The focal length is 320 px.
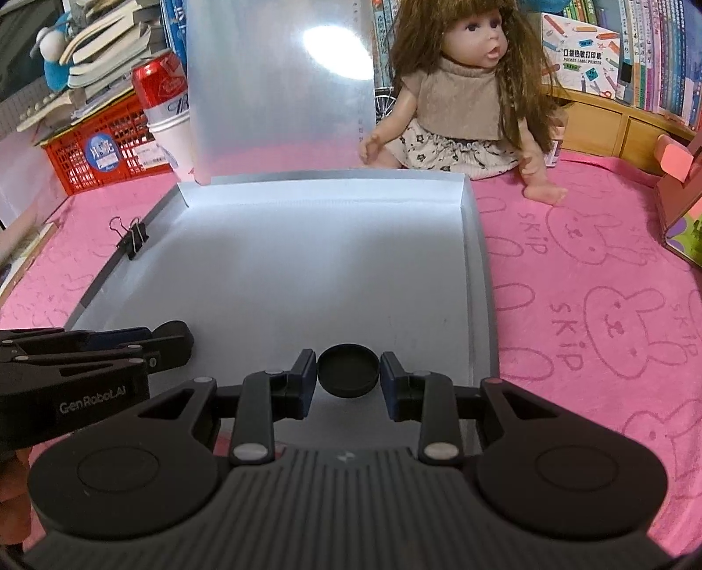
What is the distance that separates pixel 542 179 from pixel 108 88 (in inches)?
22.67

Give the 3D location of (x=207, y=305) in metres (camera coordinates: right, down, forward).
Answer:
(-0.104, 0.020, 0.230)

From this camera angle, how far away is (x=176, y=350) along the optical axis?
0.591 ft

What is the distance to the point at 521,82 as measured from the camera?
24.1cm

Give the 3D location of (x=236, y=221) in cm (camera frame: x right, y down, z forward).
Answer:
(-10.5, -5.5, 29.6)

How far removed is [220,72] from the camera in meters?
0.31

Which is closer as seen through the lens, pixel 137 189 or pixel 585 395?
pixel 585 395

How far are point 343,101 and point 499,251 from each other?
22.5 centimetres

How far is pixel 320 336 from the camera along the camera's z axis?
202 millimetres

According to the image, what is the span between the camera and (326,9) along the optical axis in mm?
273

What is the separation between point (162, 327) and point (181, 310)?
28 mm

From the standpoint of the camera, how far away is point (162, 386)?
0.614 feet

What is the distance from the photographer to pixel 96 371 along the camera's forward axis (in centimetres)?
9.6

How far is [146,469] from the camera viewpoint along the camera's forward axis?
44mm

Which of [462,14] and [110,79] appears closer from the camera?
[462,14]

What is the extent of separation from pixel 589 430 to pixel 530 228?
0.788 ft

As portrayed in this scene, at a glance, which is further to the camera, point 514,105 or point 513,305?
point 514,105

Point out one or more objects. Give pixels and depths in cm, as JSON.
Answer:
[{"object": "black round cap", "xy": [349, 370], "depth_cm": 16.7}, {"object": "doll", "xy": [460, 87], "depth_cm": 26.5}]
